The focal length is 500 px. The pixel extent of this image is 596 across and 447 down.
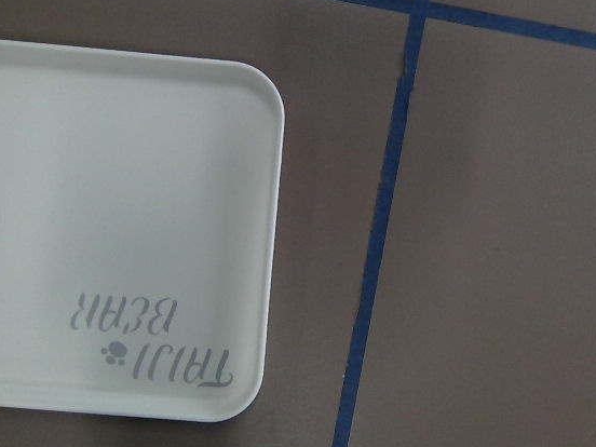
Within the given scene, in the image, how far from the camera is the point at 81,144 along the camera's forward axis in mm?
315

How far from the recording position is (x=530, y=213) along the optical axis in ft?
1.056

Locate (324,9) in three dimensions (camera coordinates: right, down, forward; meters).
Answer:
(0.017, -0.135, 0.315)

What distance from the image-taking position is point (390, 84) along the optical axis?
317 mm

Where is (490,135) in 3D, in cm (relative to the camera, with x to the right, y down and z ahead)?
(12.4, -5.7, 32.0)

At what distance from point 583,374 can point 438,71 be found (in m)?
0.222

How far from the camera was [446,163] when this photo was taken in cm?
32.0

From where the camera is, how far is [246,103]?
1.028 feet

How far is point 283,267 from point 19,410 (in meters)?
0.192

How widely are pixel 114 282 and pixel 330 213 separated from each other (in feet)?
0.472

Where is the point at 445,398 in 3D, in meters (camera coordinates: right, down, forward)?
(0.097, 0.116, 0.326)

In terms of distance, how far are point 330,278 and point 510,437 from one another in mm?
162

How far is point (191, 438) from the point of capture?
324 millimetres

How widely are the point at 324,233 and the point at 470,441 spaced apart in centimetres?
16.9

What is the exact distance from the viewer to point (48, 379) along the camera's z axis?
32.0 cm

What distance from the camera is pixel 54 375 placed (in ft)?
1.049

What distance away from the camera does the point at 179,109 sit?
31.4 cm

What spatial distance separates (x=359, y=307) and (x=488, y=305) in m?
0.085
